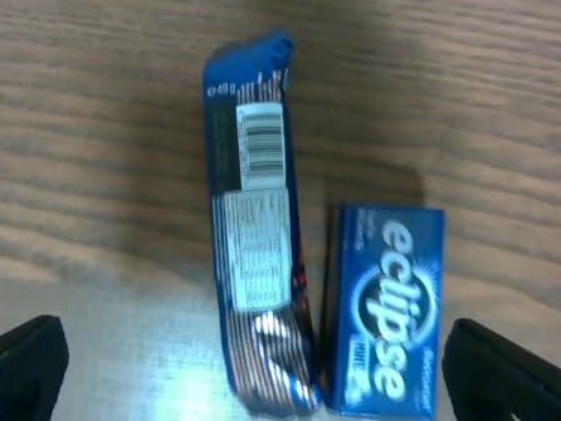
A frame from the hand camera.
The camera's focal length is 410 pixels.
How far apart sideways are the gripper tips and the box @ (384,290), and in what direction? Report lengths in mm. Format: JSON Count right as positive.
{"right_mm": 48}
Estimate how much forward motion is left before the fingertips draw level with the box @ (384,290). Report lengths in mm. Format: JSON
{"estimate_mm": 45}
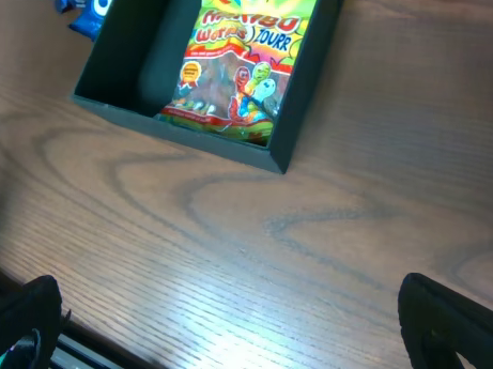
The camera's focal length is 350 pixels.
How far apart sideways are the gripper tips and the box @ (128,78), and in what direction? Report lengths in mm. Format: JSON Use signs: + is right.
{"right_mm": -107}
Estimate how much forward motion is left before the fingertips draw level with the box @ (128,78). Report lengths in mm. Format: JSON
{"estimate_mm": 318}
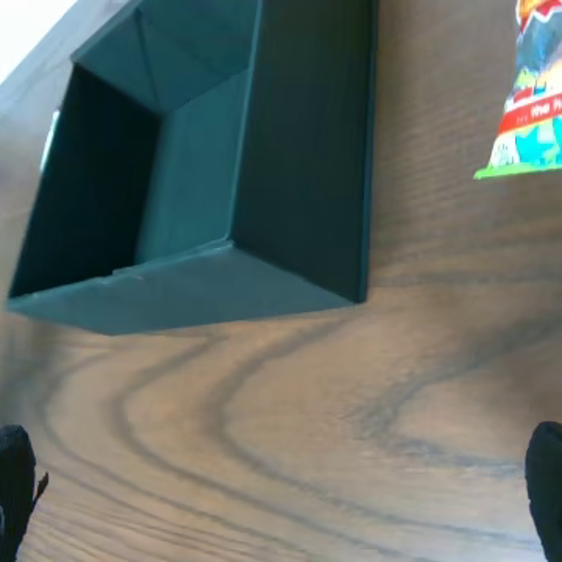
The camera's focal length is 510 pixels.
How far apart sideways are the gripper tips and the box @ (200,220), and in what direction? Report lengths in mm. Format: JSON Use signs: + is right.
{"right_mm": -48}
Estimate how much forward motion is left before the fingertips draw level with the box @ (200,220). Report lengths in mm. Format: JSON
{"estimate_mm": 238}
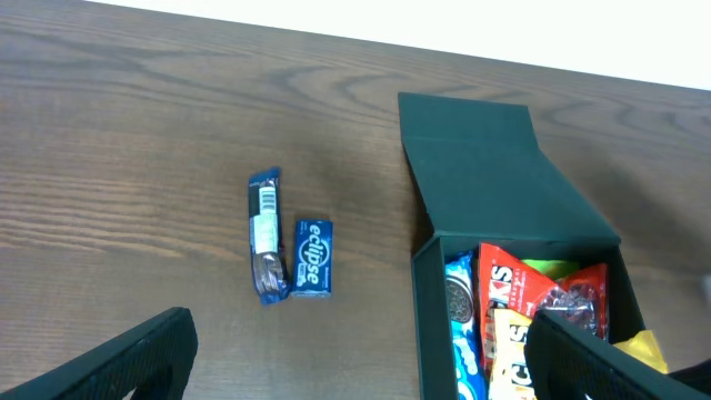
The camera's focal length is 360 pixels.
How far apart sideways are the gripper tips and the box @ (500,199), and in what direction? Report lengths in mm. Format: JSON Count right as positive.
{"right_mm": 155}
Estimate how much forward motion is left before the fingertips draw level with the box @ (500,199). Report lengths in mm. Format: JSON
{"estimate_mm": 282}
